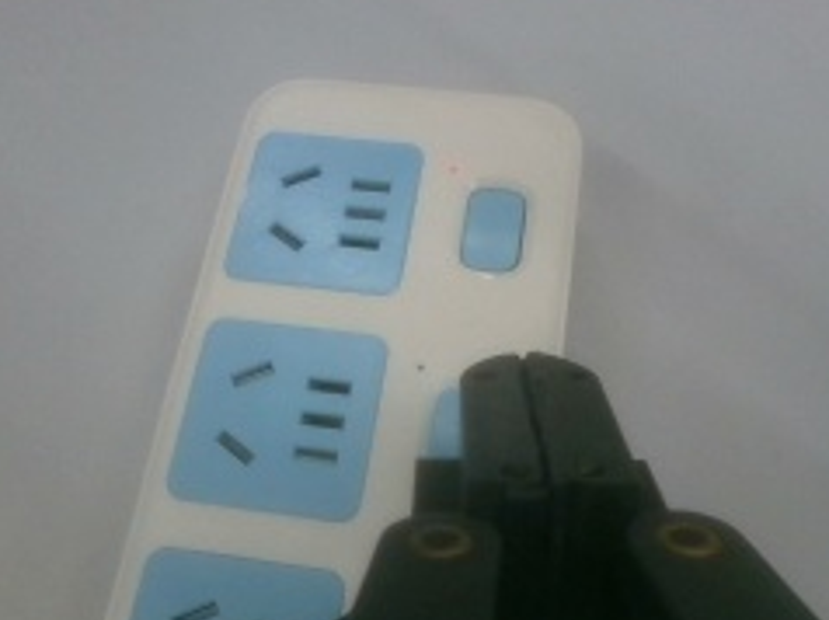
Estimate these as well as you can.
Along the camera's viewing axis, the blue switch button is 14.8cm out.
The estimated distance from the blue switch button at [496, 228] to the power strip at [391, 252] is 2.1cm.
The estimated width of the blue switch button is 1.2cm.
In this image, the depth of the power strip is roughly 14.6cm.
